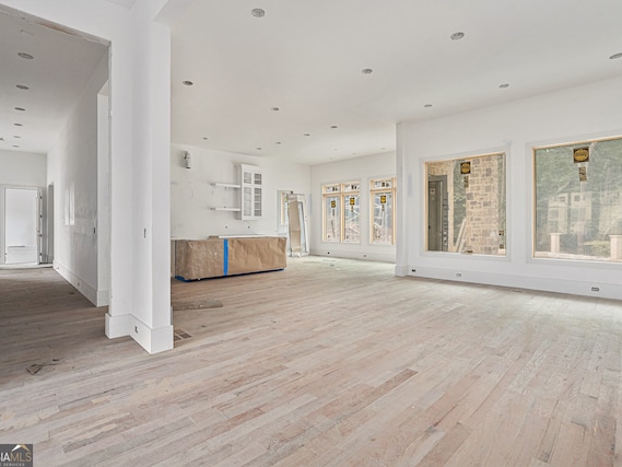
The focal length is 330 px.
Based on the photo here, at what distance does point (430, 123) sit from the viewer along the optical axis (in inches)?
257

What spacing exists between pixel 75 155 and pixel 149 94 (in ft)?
12.2

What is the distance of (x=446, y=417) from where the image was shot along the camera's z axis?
1.82 metres

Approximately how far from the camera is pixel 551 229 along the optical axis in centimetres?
530

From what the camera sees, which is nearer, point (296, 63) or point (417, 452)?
point (417, 452)

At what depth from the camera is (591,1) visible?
304 cm

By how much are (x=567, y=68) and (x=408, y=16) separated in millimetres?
2638

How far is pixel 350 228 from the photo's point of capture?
10.7 metres

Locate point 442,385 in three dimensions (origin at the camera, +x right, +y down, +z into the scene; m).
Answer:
(0.87, 1.00, 2.18)

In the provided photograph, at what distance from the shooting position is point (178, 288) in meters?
5.61

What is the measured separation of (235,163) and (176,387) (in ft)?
27.1

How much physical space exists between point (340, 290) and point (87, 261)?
3781 millimetres

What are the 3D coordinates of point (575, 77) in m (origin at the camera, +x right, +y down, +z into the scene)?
(3.70, -2.18, 4.59)

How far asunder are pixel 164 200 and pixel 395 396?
2316 millimetres

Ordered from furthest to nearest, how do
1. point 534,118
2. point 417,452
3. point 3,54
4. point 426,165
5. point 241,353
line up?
point 426,165 → point 534,118 → point 3,54 → point 241,353 → point 417,452

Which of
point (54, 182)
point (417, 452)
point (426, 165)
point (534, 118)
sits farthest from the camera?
point (54, 182)

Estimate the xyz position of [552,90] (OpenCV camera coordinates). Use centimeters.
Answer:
(371, -220, 505)

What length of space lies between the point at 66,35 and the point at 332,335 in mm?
4182

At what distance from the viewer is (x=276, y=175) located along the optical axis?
35.3ft

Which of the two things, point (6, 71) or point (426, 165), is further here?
point (426, 165)

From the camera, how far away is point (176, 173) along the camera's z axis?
340 inches

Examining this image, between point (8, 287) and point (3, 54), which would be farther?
point (8, 287)

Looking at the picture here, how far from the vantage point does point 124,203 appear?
3.22 metres
